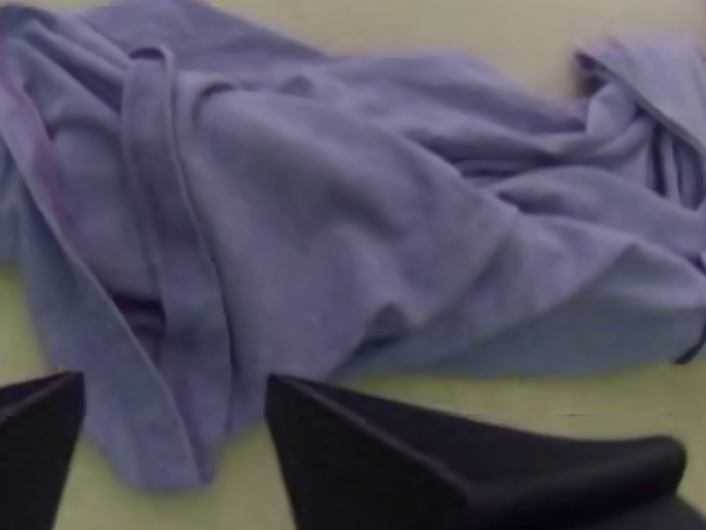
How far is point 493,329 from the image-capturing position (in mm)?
241

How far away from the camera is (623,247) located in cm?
27.0

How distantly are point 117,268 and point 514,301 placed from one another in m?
0.170

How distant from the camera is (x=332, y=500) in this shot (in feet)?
0.258

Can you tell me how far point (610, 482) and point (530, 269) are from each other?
0.203 m

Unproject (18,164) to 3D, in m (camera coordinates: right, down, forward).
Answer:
(-0.122, -0.038, 0.175)

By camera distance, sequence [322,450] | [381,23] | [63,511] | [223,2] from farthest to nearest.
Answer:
[381,23] > [223,2] > [63,511] > [322,450]

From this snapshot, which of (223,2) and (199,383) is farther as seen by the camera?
(223,2)

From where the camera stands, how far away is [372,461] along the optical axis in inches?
2.67

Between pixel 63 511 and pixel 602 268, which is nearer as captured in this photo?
pixel 63 511

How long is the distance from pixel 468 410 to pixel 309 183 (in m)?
0.140

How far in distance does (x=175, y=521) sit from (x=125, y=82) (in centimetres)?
18.3

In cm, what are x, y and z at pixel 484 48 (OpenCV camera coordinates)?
(8.8, -12.7, 31.6)

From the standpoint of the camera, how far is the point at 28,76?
192 millimetres

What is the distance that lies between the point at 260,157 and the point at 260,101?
2.4 cm

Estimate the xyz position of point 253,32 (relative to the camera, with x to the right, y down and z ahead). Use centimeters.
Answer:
(-4.3, -11.1, 24.7)

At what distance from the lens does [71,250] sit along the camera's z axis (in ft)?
0.603

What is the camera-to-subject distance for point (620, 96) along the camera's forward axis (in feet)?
1.072

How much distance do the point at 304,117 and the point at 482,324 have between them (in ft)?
0.379

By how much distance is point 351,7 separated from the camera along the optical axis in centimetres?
28.3

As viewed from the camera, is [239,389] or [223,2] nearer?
[239,389]

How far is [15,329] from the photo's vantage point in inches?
7.63

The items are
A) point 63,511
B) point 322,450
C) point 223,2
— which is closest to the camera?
point 322,450
